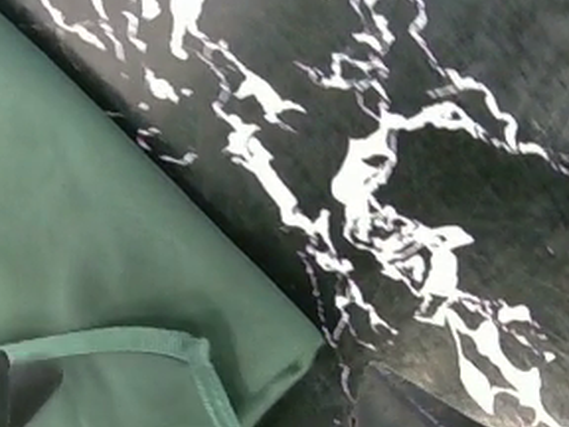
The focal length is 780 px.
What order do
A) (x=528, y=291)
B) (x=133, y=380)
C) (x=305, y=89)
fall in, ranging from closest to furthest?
(x=528, y=291)
(x=305, y=89)
(x=133, y=380)

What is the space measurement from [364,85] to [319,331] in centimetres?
7.4

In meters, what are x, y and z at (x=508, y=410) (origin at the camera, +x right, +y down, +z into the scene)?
(0.061, 0.055, 0.219)

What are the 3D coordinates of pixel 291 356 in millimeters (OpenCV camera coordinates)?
(2, 43, 234)

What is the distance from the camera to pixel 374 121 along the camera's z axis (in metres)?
0.228

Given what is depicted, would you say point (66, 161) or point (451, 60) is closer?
point (451, 60)

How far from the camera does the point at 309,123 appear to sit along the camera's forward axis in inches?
9.33

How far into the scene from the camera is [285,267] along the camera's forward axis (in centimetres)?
24.5

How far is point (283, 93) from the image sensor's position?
0.787ft

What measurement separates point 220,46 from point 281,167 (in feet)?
0.141

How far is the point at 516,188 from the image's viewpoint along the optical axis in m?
0.214

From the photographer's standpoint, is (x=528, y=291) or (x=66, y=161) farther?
(x=66, y=161)

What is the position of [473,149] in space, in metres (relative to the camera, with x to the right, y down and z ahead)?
(0.050, -0.017, 0.218)

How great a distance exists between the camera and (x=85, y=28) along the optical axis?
0.270m

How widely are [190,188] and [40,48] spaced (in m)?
0.081

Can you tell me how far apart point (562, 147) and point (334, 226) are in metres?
0.065

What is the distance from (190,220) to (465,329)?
0.093 m

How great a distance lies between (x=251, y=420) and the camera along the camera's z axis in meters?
0.240

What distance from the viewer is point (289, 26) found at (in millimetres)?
237

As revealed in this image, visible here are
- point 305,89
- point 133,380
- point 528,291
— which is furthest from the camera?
point 133,380

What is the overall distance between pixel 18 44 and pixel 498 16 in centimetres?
16.6

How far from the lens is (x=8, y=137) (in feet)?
0.943
